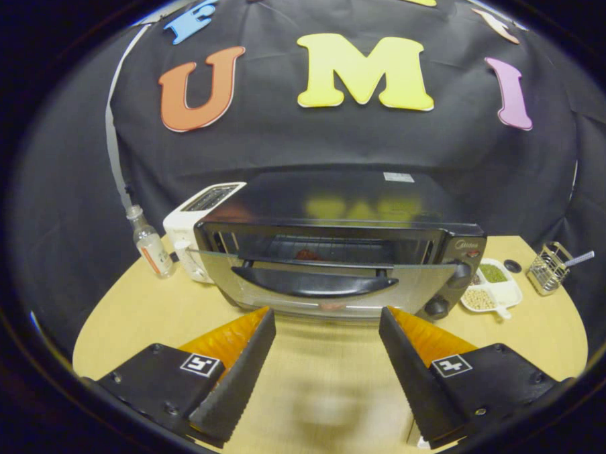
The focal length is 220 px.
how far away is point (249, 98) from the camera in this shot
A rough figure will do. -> 46 centimetres
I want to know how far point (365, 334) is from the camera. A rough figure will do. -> 28 centimetres
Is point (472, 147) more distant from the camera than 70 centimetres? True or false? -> false
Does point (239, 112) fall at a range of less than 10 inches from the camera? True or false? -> false
